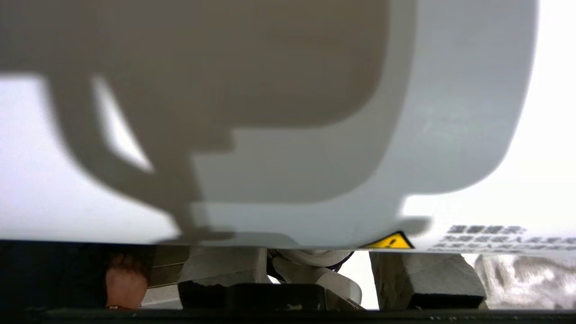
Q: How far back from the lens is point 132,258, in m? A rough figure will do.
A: 0.60
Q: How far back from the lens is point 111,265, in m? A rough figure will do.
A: 0.56
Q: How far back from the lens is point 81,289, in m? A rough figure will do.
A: 0.51
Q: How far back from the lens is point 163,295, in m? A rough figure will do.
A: 0.62
